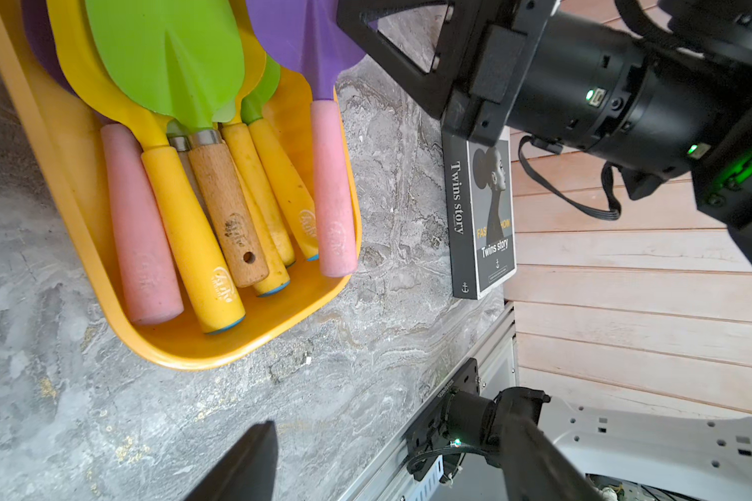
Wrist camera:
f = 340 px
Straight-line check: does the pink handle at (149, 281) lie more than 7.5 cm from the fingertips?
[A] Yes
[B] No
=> A
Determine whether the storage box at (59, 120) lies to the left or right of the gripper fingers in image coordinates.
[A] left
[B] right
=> A
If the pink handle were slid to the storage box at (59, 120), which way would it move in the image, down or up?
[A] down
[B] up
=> B
